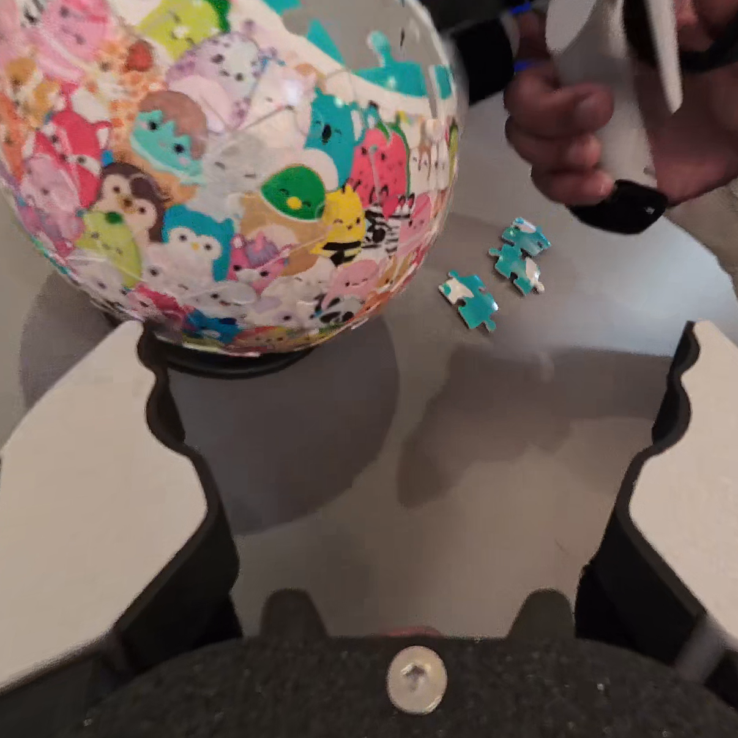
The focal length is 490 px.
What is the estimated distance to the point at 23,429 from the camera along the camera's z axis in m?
0.092

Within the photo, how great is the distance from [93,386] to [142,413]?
0.050ft

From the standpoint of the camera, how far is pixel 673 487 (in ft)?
0.229

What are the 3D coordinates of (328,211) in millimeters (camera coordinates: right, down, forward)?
(-8, -36, 111)

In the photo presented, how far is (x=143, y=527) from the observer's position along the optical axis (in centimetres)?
7.4

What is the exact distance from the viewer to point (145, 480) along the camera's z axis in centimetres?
8.0

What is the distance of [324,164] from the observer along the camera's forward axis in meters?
0.106

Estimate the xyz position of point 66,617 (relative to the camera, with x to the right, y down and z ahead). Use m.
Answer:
(-0.035, 0.029, 0.064)

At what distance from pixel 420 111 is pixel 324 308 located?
0.056 meters

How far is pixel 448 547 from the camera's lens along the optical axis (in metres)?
0.187

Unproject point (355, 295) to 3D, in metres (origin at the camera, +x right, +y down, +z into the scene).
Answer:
(-0.003, -0.021, 0.135)

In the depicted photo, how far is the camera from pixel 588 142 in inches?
7.50

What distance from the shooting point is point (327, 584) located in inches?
6.64

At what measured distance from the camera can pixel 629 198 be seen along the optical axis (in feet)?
0.678
